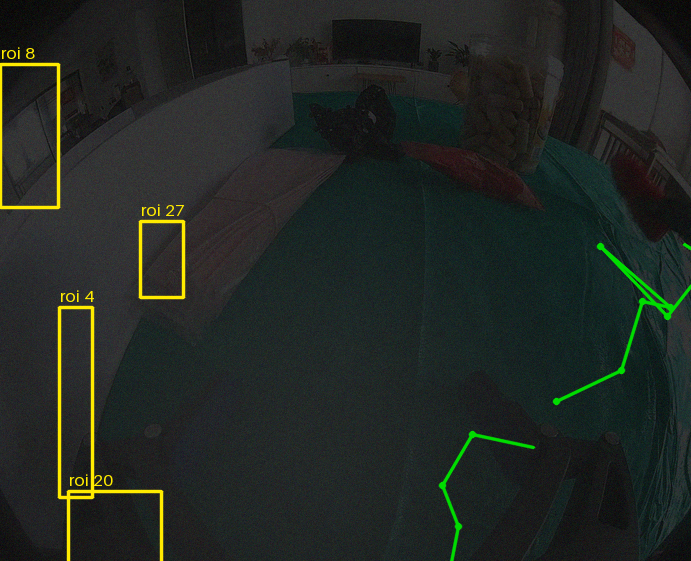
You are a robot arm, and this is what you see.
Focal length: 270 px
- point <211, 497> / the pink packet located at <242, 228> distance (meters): 0.131
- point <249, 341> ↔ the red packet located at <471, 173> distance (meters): 0.200
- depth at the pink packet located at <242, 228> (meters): 0.130
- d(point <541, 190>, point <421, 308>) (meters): 0.222
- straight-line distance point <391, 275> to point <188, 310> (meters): 0.105
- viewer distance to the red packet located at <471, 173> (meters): 0.182
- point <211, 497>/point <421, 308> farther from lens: point <421, 308>
